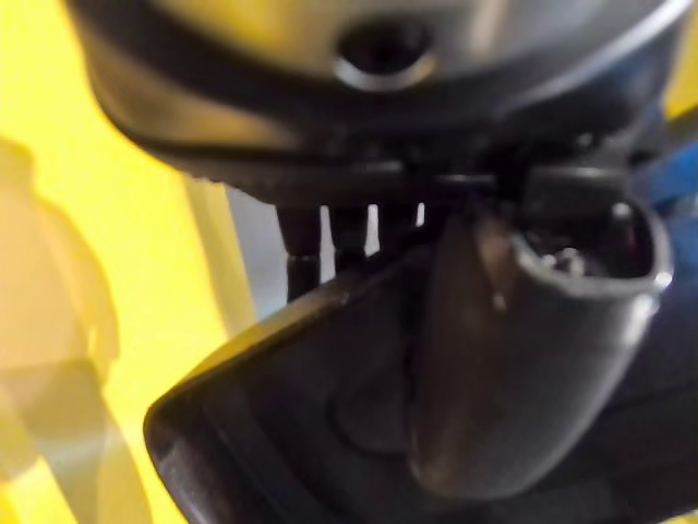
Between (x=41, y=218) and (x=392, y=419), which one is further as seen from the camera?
(x=41, y=218)

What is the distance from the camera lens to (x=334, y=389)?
91mm

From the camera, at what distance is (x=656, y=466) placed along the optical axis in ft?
0.301

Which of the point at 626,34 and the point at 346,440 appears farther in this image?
the point at 346,440

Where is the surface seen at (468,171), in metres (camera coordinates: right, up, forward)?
(0.018, 0.018, 0.056)

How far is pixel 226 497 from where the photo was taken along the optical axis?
4.43 inches

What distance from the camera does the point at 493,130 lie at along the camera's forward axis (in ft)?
0.158

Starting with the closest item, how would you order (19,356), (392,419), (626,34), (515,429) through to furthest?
1. (626,34)
2. (515,429)
3. (392,419)
4. (19,356)

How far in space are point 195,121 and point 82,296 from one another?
179mm

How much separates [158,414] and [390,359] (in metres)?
0.078

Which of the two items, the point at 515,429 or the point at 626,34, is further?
the point at 515,429

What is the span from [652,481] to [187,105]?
0.145 metres

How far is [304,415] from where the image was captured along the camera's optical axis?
9.8 centimetres

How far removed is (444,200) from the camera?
0.063 metres

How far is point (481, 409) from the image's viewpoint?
6.2 centimetres

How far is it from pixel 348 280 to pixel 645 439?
3.65 inches

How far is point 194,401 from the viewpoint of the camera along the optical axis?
100mm

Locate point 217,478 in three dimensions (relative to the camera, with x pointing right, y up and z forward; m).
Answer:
(-0.050, -0.068, 0.112)

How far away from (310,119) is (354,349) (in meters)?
0.056

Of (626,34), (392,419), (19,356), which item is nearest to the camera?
(626,34)

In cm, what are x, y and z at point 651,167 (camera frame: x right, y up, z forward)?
(6.2, 2.4, 6.9)

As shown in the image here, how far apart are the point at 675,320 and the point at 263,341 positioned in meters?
0.106

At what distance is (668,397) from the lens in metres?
0.087
